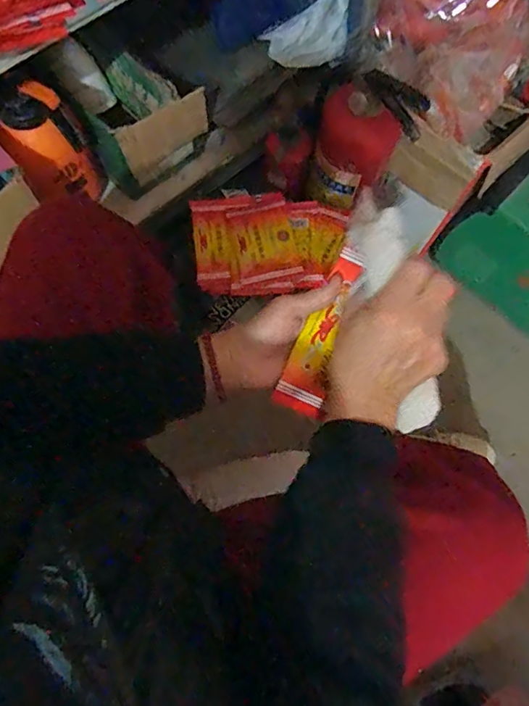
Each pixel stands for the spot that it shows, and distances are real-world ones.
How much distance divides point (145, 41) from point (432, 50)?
512mm

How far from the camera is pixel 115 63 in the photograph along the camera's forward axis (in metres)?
0.805

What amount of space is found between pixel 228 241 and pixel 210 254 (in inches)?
1.46

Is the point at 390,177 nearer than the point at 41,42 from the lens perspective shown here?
No

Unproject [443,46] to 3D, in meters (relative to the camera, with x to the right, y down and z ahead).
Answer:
(0.274, -0.470, 0.741)

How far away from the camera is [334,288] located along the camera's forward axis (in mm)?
394

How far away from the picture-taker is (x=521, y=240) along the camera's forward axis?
2.763 ft

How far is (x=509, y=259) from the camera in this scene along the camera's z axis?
873mm

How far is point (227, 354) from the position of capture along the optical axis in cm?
40.3

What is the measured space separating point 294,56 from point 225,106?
0.152 meters

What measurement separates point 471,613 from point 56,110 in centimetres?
80.2

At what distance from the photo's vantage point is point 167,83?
0.790m

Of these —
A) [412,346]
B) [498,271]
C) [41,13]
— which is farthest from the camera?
[498,271]

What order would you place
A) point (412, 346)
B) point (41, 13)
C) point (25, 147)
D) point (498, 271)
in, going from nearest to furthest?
point (412, 346) → point (41, 13) → point (25, 147) → point (498, 271)

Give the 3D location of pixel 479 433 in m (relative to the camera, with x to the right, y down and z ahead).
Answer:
(0.418, 0.156, 0.942)

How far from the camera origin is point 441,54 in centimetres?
74.7

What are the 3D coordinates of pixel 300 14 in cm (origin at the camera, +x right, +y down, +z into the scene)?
(6.3, -59.1, 84.7)

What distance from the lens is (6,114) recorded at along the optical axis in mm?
697

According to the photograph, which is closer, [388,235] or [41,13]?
[388,235]

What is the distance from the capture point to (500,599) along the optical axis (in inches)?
18.24

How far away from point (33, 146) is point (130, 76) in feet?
0.713

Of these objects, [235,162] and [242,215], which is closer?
[242,215]

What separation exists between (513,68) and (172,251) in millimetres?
659
